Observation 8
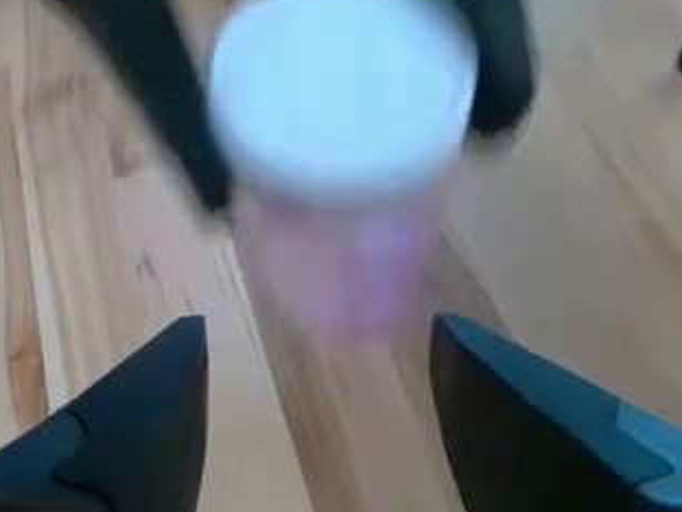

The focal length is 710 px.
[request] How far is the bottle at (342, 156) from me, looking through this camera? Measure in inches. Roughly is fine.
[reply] 4
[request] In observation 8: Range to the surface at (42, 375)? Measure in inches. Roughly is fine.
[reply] 11
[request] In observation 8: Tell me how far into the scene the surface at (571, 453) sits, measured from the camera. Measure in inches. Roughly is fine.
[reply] 3
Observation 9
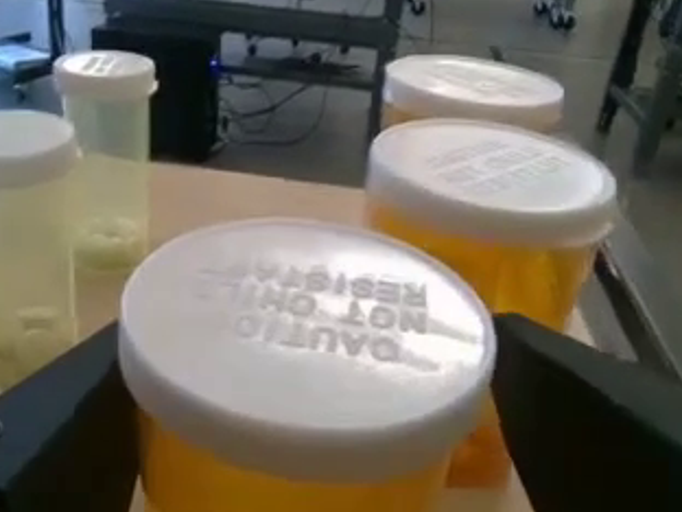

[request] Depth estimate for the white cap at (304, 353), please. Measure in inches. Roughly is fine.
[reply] 3
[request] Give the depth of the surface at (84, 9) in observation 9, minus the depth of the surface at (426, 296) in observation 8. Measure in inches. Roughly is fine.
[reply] 117
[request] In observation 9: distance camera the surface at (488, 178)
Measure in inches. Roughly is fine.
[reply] 5
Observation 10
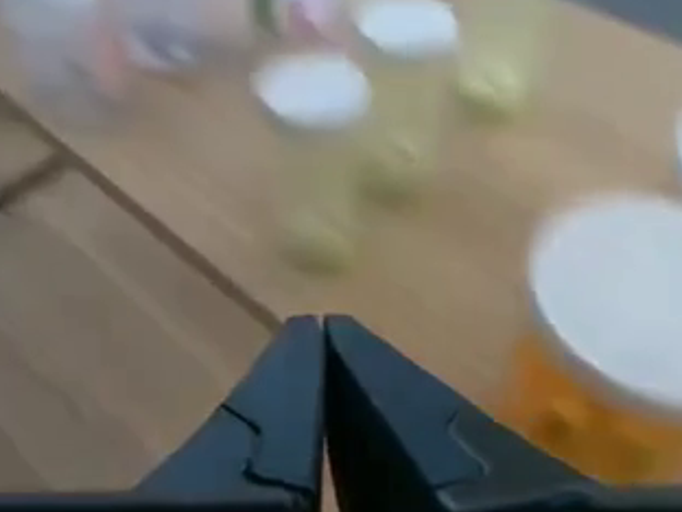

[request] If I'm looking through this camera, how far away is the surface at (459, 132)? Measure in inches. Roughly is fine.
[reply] 10
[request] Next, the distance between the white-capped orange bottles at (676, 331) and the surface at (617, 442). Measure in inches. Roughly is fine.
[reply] 1
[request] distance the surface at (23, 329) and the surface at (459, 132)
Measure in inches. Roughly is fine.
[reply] 10
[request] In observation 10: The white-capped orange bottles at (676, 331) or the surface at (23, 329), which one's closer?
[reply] white-capped orange bottles at (676, 331)
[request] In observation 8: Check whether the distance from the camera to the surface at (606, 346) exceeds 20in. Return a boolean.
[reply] False
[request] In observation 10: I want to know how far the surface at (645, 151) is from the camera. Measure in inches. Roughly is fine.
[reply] 10
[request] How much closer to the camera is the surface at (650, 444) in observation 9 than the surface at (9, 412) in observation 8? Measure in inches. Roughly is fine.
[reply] 8
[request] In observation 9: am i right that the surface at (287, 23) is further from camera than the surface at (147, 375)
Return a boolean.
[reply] True
